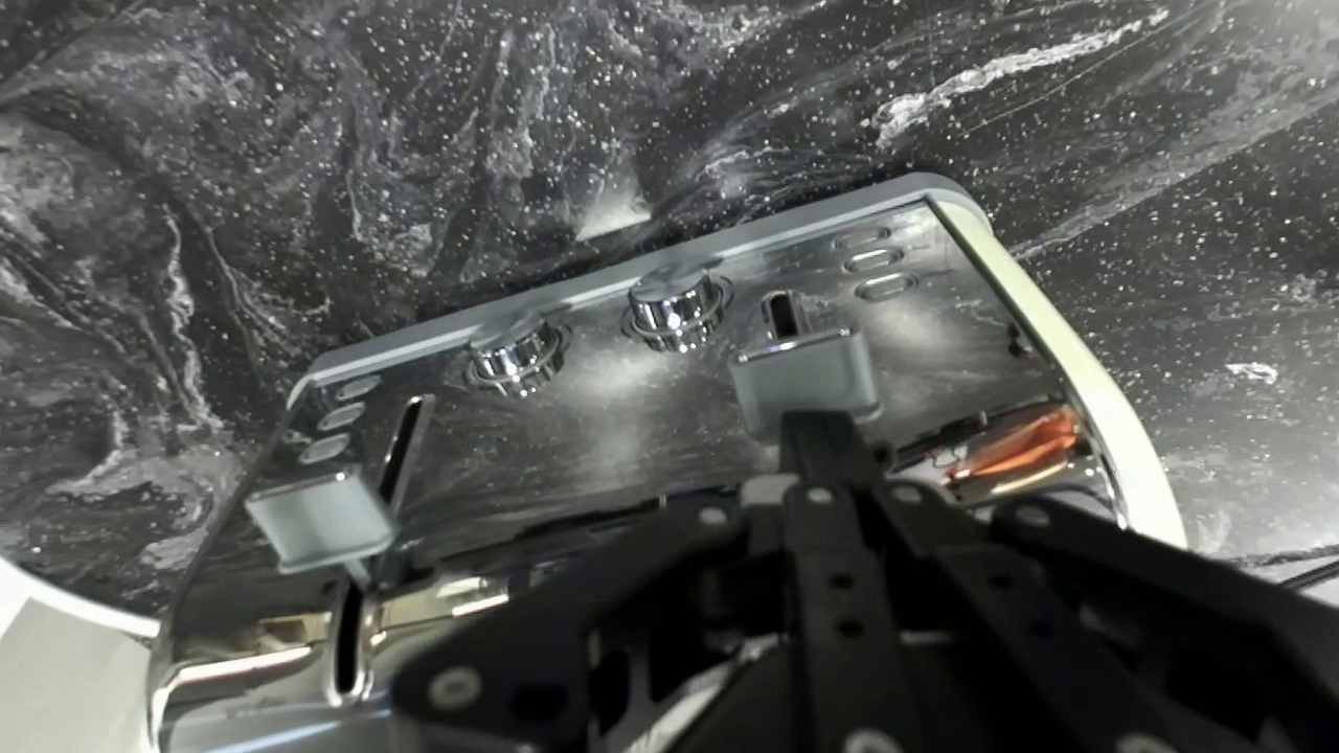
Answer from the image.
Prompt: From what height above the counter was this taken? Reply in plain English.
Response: It's 27.0 centimeters up.

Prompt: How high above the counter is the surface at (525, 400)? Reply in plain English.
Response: It's 7.8 centimeters up.

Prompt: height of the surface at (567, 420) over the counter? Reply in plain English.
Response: Its height is 9.2 centimeters.

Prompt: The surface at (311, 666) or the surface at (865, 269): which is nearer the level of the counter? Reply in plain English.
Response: The surface at (865, 269) is lower.

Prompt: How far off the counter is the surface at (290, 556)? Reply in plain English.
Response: Its height is 13.5 centimeters.

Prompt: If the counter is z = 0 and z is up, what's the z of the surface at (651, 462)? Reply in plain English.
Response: It's 11.5 centimeters up.

